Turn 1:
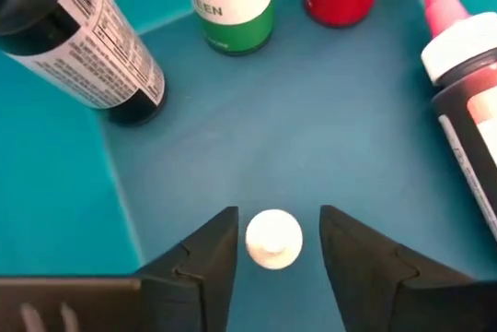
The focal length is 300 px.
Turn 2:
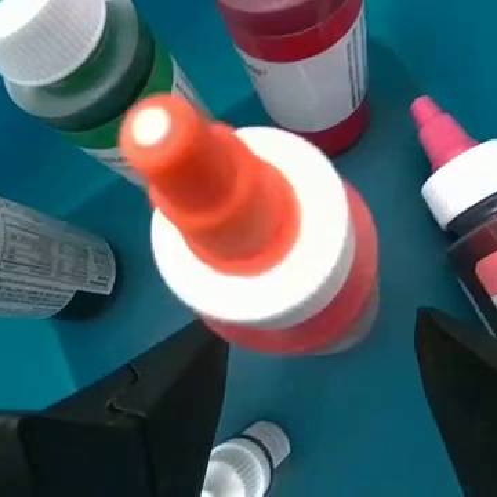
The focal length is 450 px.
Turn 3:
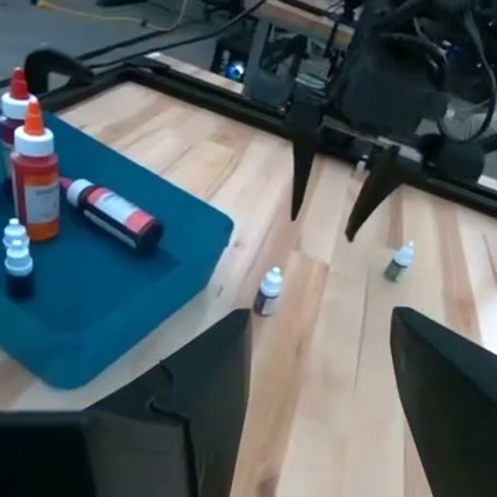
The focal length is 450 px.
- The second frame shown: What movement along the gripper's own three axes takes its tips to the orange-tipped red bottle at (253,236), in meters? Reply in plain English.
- Should be 0.014 meters to the left, 0.039 meters up and 0.046 meters back.
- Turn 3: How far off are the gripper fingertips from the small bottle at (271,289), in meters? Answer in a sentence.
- The fingertips are 0.281 meters from the small bottle at (271,289).
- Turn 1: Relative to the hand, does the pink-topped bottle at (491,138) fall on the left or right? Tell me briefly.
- Right!
